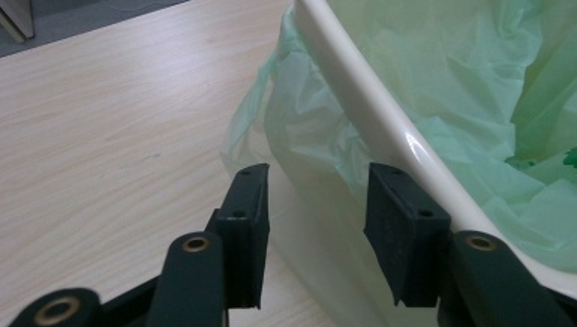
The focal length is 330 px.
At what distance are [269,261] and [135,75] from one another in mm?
240

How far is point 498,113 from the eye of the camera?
0.537 ft

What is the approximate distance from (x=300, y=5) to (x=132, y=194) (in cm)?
20.8

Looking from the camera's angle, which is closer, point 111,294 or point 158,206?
point 111,294

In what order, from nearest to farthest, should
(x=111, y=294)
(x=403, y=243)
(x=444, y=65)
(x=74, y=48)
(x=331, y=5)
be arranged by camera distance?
1. (x=403, y=243)
2. (x=331, y=5)
3. (x=444, y=65)
4. (x=111, y=294)
5. (x=74, y=48)

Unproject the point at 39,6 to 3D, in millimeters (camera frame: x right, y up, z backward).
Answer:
(-1130, 712, -1490)

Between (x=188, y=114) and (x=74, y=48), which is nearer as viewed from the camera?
(x=188, y=114)

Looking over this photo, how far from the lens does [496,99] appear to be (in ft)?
0.547

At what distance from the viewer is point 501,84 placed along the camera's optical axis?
0.556 feet

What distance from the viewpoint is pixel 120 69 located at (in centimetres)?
34.3

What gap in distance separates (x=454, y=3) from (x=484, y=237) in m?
0.165

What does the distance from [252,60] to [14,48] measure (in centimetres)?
151.9

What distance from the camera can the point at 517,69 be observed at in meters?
0.171

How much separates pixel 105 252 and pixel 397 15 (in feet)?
0.831

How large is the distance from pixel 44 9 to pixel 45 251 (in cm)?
172.0

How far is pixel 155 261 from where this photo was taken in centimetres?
23.8

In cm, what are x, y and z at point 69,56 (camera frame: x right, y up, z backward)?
(-23.9, 11.7, -35.7)

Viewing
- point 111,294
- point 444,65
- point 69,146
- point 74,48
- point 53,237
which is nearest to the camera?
point 444,65

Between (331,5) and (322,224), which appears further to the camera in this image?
(322,224)

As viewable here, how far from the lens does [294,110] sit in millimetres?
128

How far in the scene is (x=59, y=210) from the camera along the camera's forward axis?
261 millimetres

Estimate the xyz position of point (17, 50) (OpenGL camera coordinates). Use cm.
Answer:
(-110.8, 46.3, -133.8)

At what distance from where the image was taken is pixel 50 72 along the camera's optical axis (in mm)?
344
